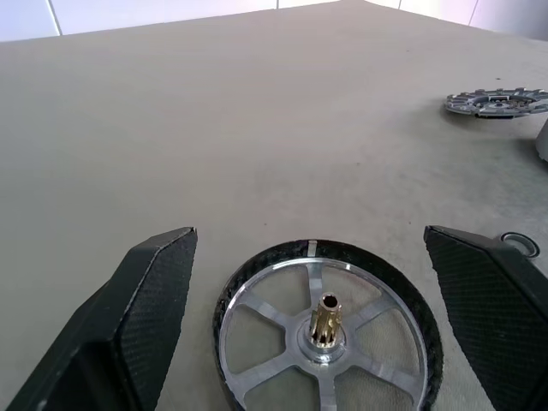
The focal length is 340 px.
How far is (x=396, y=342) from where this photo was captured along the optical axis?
12.5 centimetres

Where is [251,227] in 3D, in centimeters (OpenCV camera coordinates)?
(-1.1, 1.0, 17.3)

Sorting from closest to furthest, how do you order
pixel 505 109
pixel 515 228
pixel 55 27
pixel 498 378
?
pixel 498 378 → pixel 515 228 → pixel 505 109 → pixel 55 27

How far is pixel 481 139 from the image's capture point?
24.4cm

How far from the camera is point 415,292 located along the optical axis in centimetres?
12.9

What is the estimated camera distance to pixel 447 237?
0.087 meters

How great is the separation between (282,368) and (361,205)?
0.104 meters

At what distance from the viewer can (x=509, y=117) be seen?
0.241 m

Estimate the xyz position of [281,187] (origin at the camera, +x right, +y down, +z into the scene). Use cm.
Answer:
(0.5, -1.2, 19.8)

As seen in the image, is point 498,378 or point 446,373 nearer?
point 498,378

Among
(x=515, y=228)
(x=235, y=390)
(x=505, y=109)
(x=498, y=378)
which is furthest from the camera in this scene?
(x=505, y=109)

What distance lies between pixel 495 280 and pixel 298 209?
0.121 m

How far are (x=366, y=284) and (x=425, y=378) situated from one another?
42mm

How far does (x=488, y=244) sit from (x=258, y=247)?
0.342 ft

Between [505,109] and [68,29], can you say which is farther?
[68,29]

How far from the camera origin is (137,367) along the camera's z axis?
0.060 metres

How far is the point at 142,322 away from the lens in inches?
2.45

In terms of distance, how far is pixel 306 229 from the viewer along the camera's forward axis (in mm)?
172

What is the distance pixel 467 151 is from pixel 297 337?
0.188m

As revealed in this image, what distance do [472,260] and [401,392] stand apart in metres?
0.063

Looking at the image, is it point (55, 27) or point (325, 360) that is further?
point (55, 27)

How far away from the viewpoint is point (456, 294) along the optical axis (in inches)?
3.25

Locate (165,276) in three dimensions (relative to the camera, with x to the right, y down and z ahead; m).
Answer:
(-0.024, 0.015, 0.074)
